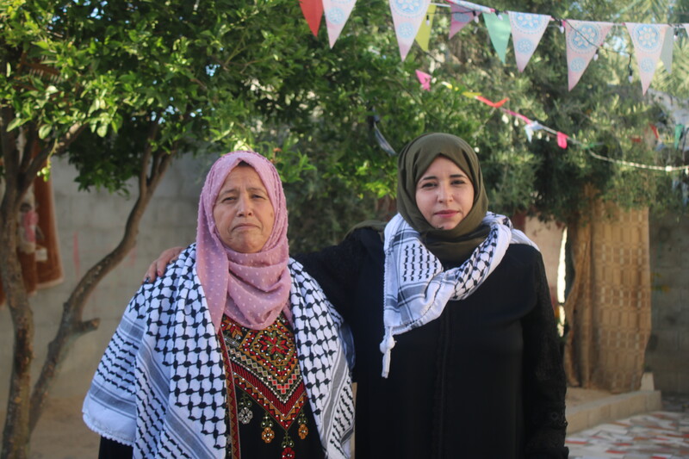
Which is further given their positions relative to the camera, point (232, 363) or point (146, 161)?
point (146, 161)

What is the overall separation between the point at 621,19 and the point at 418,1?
4286 mm

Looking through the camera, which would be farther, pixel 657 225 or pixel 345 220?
pixel 657 225

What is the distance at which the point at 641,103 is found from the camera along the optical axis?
7523 millimetres

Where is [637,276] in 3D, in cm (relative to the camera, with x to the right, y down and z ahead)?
(327, 52, 845)

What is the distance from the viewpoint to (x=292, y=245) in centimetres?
720

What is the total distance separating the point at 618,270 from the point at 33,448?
20.7ft

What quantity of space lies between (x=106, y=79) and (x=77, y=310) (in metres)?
1.56

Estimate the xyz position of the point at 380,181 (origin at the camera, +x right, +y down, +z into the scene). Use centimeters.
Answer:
(20, -27, 417)

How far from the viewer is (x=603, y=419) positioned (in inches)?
301

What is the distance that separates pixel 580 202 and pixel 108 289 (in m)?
4.93

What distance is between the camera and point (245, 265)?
7.01 feet

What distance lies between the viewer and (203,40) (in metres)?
3.05

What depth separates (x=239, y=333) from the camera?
6.88ft

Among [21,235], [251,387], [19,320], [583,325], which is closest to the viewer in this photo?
[251,387]

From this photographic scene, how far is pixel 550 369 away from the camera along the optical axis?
2.32m

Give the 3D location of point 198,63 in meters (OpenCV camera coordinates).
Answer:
(-0.60, -0.69, 3.13)

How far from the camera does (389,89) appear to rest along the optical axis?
3.86 m

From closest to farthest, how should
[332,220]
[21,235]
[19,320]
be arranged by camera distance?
1. [19,320]
2. [21,235]
3. [332,220]

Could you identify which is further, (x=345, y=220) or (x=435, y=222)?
(x=345, y=220)

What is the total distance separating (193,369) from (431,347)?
0.71m

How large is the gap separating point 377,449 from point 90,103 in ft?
5.96

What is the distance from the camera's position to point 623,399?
8039 millimetres
